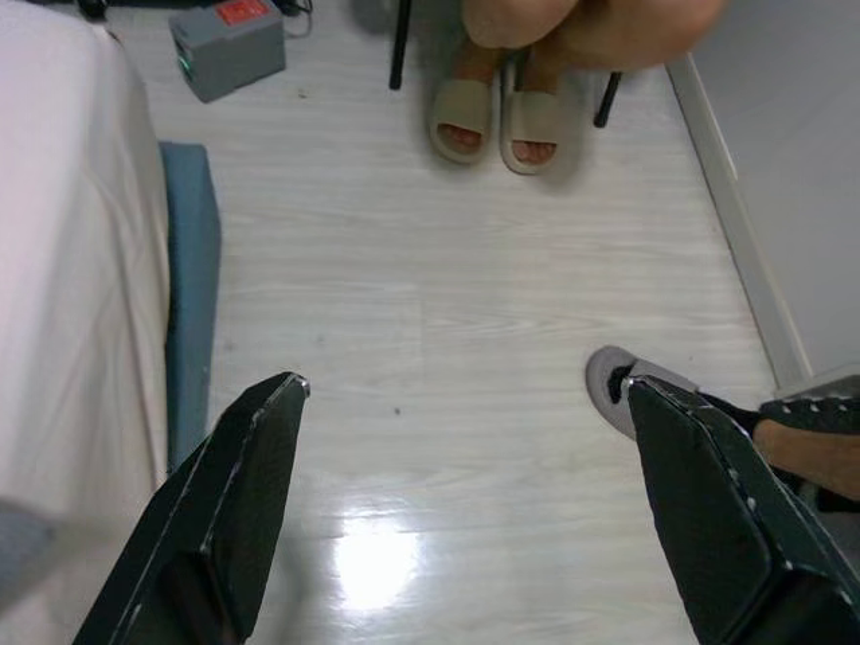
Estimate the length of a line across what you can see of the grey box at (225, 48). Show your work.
Real span ≈ 17.5 cm
Edge pixels: (179, 60), (283, 34)
Span in the image = √((283 - 179)² + (60 - 34)²) = 107 px
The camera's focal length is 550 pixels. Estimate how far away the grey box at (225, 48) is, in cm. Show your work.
Distance from the camera = focal length · real span / span in the image = 550 · 17.5 / 107 = 90.0 cm
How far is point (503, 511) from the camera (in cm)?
76.4
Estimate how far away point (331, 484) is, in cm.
73.8
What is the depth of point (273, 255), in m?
0.860
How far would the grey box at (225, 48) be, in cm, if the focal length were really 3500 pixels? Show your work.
Distance from the camera = focal length · real span / span in the image = 3500 · 17.5 / 107 = 572.4 cm
